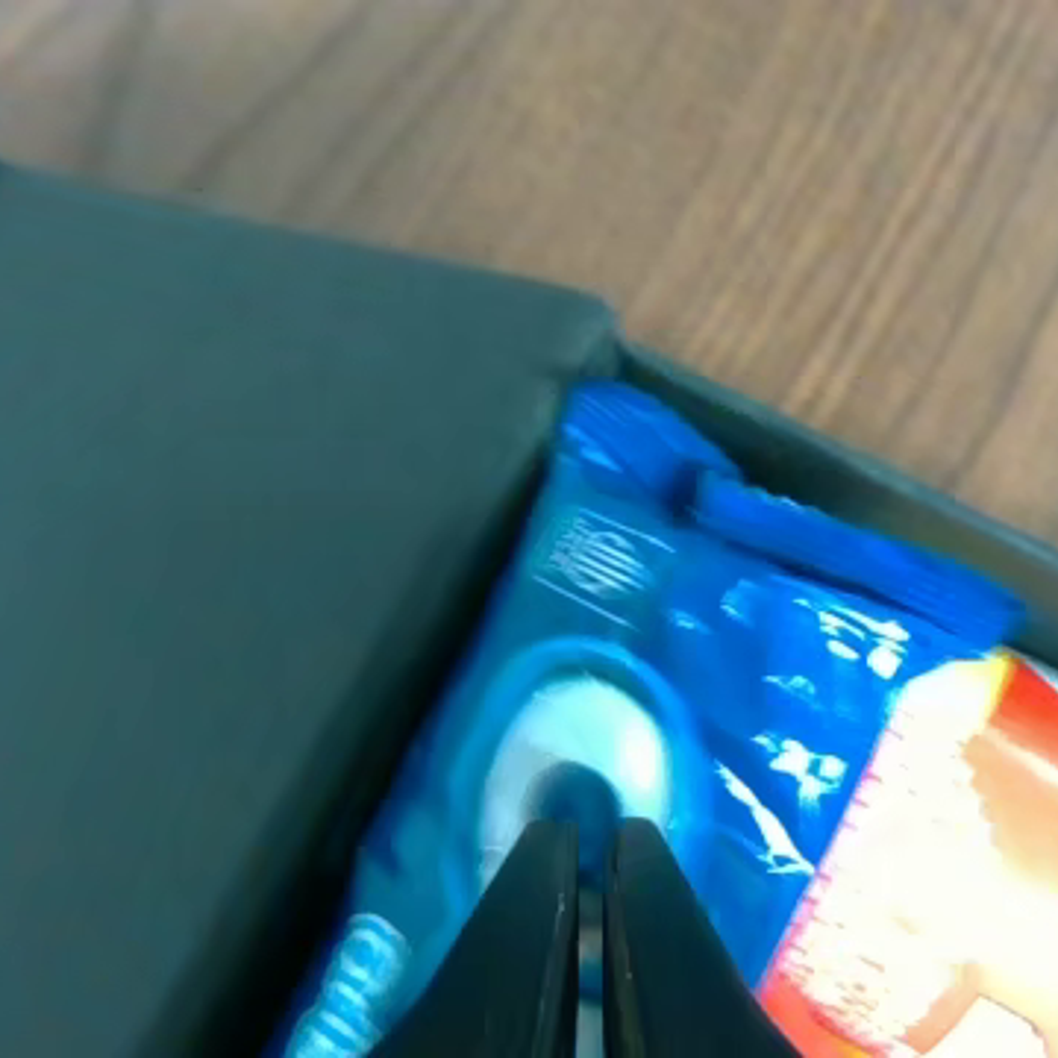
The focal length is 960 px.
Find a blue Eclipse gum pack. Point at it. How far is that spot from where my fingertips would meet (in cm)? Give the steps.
Where the fingertips would meet: pixel (575, 868), depth ≈ 9.5 cm
Blue Eclipse gum pack: pixel (712, 627), depth ≈ 10.6 cm
Ahead = object depth - fingertip depth = 10.6 - 9.5 = 1.1 cm
Right of the fingertips ≈ 1.5 cm
Down from the fingertips ≈ -2.3 cm
Straight-line distance = sqrt(ahead^2 + right^2 + down^2) = sqrt(1.1^2 + 1.5^2 + (-2.3)^2) = 3.0 cm
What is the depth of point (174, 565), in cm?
14.0
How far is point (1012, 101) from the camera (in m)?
0.23
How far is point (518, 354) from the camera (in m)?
0.13
